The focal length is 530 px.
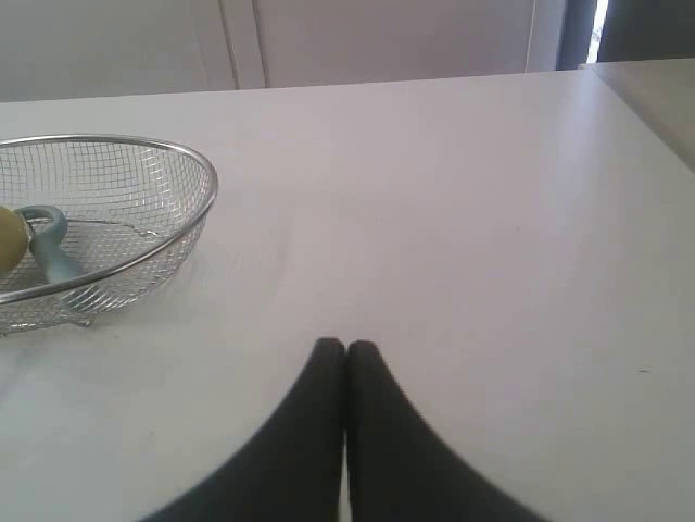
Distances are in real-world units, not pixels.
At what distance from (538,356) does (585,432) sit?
0.051 m

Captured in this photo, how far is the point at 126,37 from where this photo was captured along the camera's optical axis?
0.946 meters

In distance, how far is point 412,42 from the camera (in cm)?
91.7

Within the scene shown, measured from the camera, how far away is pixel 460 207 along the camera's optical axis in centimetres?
43.8

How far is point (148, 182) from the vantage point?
1.475 feet

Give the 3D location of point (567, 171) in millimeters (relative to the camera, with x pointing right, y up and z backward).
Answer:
(191, 56, -465)

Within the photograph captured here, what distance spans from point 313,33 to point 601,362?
775mm

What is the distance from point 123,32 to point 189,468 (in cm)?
87.5

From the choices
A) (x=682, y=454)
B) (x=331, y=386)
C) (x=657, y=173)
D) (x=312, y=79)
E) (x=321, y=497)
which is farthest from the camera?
(x=312, y=79)

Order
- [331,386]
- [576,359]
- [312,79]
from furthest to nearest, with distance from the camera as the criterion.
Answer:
1. [312,79]
2. [576,359]
3. [331,386]

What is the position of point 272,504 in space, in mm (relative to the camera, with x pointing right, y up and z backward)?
(-9, -31, -63)

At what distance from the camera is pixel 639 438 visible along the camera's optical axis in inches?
10.22

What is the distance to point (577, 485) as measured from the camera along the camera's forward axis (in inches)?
9.60

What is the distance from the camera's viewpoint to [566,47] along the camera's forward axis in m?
0.886

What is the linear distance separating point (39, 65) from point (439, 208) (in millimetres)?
889

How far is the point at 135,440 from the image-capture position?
0.948ft

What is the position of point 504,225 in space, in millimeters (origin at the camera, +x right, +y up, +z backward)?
(122, 8, -411)

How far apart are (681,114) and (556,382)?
0.384 metres

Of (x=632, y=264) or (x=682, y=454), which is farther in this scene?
(x=632, y=264)

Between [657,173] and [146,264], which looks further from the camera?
[657,173]

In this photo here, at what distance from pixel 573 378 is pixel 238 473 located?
0.263 m

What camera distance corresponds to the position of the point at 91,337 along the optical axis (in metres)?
0.357

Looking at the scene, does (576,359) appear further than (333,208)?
No
